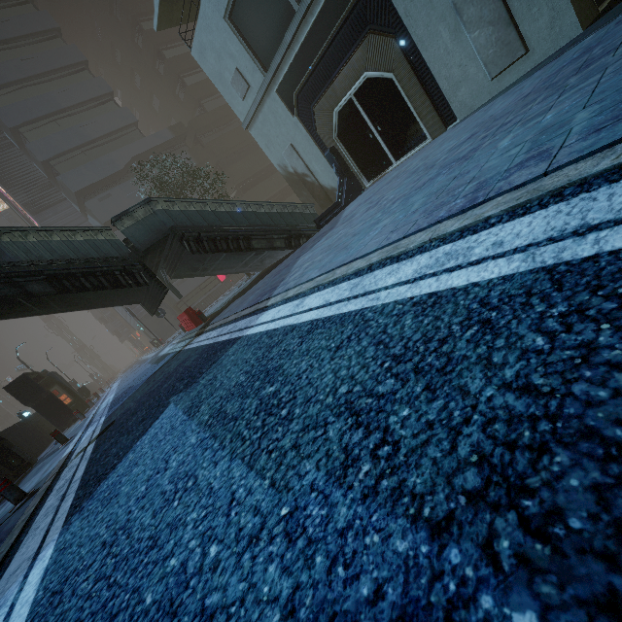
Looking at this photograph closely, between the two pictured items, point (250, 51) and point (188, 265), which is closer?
point (188, 265)

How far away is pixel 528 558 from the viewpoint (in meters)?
0.64

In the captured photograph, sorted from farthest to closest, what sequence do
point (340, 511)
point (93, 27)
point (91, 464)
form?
point (93, 27)
point (91, 464)
point (340, 511)

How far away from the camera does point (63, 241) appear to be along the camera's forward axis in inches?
327

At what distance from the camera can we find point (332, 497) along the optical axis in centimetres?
110

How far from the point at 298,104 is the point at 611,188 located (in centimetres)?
1458

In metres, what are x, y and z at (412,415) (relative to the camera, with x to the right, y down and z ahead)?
(0.38, 0.39, 1.16)

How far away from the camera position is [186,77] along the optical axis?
32812mm

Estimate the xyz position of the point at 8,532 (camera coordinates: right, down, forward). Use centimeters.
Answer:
(-446, 326, 459)

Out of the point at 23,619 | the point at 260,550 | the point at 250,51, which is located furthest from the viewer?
the point at 250,51

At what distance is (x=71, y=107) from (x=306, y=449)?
1460 inches

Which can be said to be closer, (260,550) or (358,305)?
(260,550)

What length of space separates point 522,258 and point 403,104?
11.9 metres

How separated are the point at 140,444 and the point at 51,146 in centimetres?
3258

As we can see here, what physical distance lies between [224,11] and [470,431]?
57.8 ft

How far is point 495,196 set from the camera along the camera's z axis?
2348 millimetres

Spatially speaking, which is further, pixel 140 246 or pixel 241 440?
pixel 140 246

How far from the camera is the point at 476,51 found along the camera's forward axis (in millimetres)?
8695

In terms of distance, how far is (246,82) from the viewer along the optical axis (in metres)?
14.2

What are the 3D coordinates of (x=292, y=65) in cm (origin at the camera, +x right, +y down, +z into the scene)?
(-76, -985, 1248)

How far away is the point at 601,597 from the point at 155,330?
109ft

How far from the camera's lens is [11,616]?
2.09 metres

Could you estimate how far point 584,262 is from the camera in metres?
1.21
